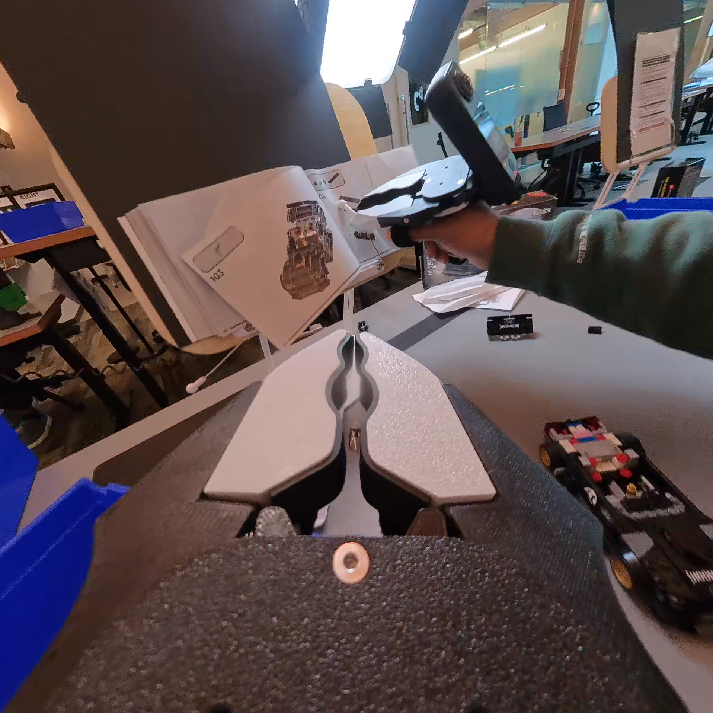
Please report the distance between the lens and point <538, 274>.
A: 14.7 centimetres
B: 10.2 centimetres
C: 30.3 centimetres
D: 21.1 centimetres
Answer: C
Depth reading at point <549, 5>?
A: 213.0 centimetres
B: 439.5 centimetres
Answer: B
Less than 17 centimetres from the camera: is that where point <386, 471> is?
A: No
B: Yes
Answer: B
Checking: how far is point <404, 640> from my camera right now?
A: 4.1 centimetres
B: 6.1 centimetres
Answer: A
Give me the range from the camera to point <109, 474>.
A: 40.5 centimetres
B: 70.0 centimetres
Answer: A
